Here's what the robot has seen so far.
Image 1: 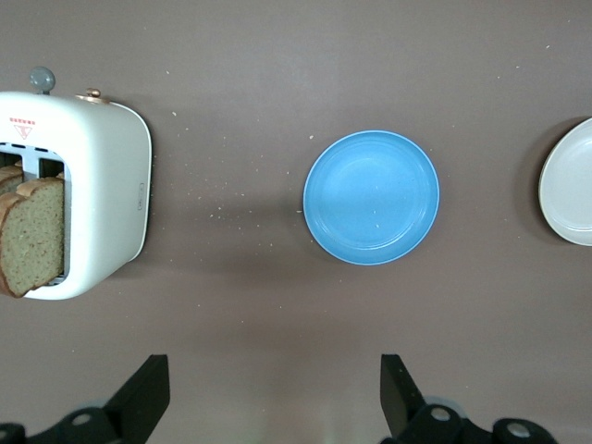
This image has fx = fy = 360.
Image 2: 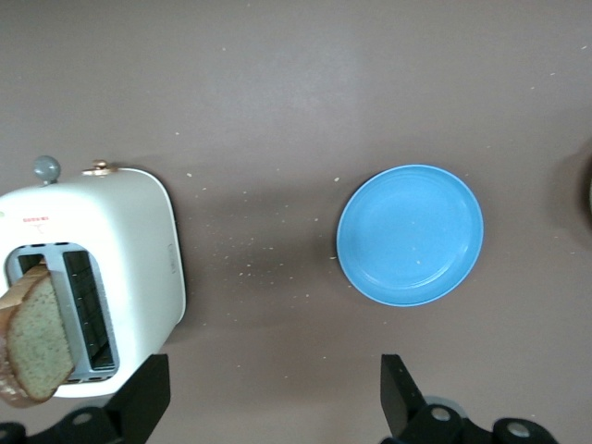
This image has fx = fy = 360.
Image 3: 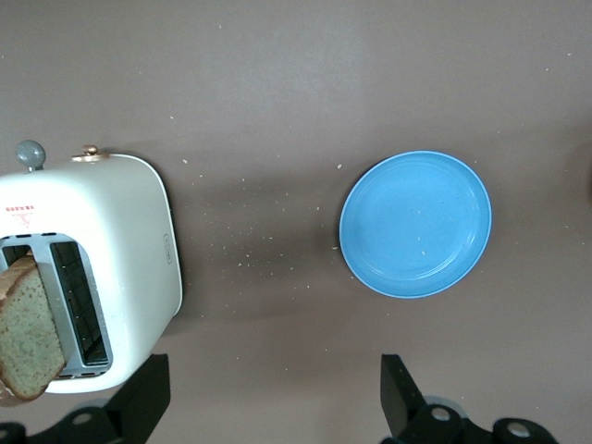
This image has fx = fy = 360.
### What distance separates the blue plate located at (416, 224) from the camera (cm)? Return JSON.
{"value_cm": 48.0}

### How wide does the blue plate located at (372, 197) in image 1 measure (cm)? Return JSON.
{"value_cm": 20.1}

